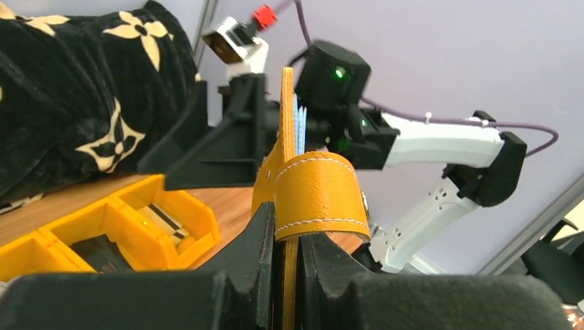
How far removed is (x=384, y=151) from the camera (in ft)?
1.381

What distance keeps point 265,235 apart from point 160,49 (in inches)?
29.78

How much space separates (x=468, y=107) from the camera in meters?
0.776

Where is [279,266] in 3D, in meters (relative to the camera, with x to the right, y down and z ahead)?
(-0.003, 0.026, 0.089)

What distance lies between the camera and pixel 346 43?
2.840 feet

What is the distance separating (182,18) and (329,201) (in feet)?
3.334

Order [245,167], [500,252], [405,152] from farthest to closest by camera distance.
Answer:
[500,252] → [405,152] → [245,167]

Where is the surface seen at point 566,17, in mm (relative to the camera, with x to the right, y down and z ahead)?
(521, -280, 652)

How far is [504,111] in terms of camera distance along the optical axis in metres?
0.748

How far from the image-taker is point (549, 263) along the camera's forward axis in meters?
2.104

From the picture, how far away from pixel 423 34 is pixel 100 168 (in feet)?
2.391

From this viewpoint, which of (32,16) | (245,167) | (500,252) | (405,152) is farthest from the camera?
(500,252)

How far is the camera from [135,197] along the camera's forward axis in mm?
661

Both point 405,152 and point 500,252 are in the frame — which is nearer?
point 405,152

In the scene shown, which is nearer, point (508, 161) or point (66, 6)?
point (508, 161)

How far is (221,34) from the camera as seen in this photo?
33.4 cm

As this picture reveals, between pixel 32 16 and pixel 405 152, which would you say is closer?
pixel 405 152

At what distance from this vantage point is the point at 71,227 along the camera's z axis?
1.794ft

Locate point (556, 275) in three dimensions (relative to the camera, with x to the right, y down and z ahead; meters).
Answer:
(1.559, 0.651, 2.015)

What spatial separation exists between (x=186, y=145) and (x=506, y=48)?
2.265 ft

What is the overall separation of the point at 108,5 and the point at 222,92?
0.593 m

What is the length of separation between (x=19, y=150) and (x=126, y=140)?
0.178 m

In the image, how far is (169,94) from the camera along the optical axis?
0.748 m
